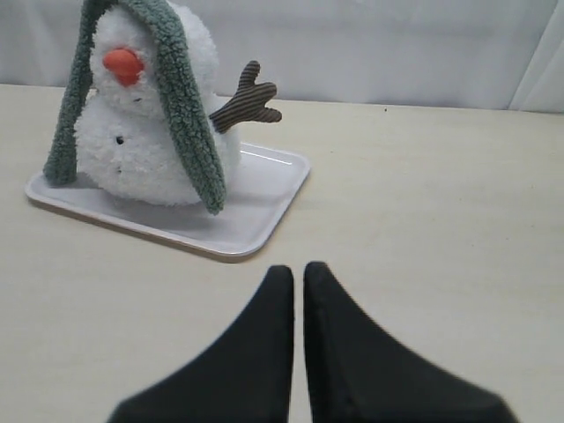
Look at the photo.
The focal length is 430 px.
* **closest to lens, pixel 165,129 or pixel 391,105:** pixel 165,129
* **the snowman at 131,151 to pixel 67,300 dist:** 13 cm
* **depth to the snowman at 131,151:** 38 cm
* **pixel 391,105–pixel 177,204 distance:** 42 cm
* **farther target (pixel 67,300, pixel 177,204):** pixel 177,204
* **pixel 490,242 range from camera:** 42 cm
* **measured depth of pixel 87,227:** 41 cm
